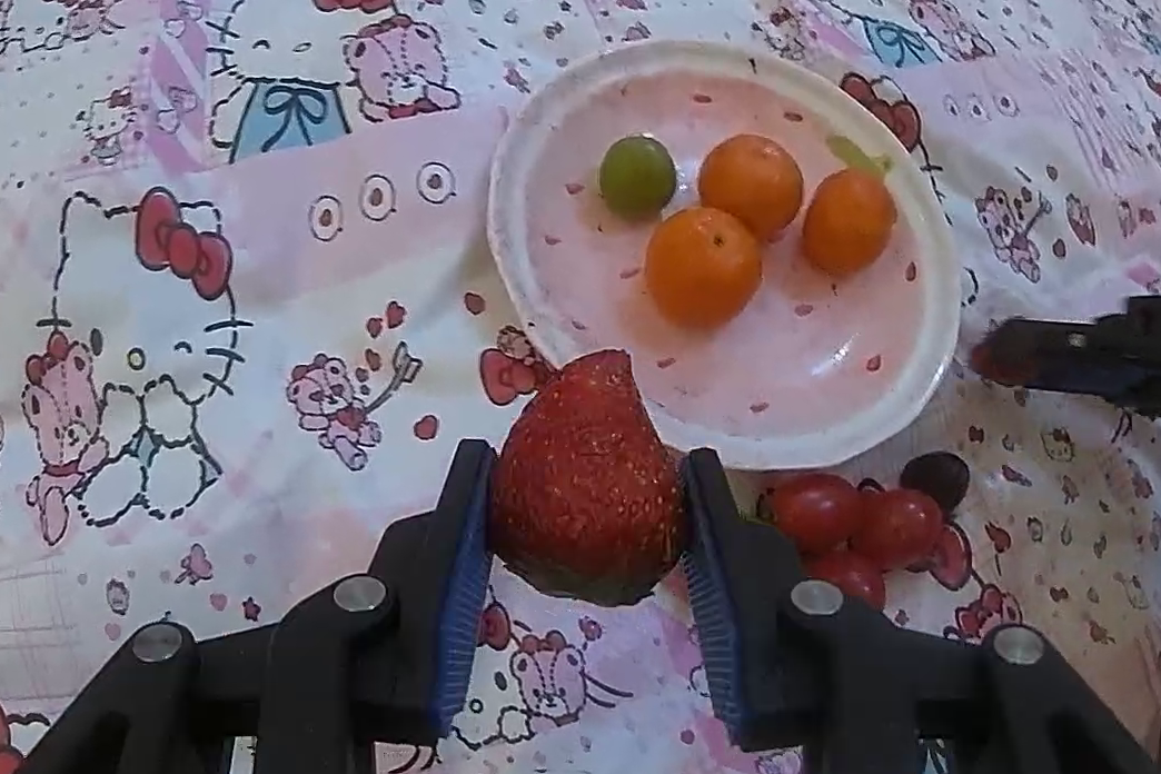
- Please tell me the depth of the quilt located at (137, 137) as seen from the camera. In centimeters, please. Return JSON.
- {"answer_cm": 23.1}
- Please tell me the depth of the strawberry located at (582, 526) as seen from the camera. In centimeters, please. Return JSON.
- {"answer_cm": 9.8}
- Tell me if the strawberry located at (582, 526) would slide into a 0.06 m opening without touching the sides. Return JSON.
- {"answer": true}
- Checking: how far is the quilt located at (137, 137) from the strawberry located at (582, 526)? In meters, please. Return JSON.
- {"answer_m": 0.245}
